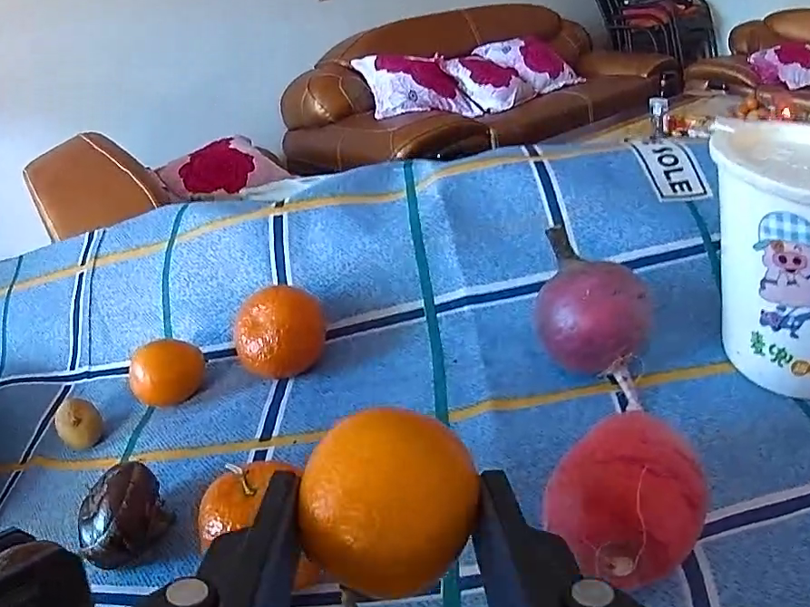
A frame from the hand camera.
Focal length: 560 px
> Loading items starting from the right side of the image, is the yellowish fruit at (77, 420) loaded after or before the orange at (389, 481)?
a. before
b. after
b
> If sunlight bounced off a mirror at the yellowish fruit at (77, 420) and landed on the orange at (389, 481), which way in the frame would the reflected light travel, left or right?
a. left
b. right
b
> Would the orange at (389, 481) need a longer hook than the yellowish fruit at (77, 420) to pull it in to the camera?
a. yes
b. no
b
